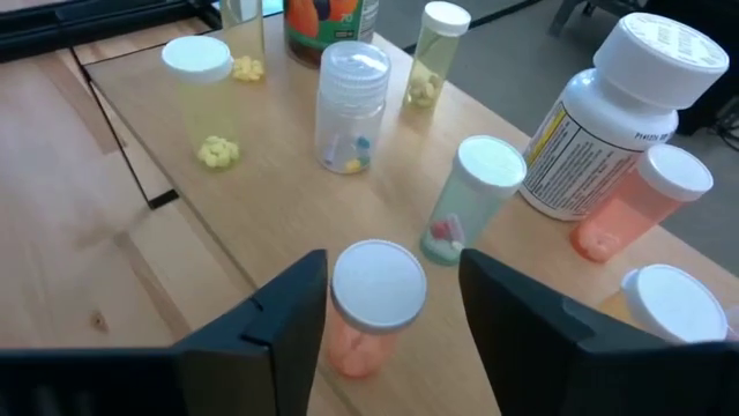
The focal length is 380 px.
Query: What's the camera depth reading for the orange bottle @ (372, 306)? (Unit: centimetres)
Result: 9.6
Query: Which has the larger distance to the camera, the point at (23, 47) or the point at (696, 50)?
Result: point at (23, 47)
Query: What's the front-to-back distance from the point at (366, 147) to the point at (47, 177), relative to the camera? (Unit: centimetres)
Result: 14.7
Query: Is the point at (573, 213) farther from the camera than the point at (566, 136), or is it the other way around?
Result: point at (573, 213)
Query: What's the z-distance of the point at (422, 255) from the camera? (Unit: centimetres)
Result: 17.9
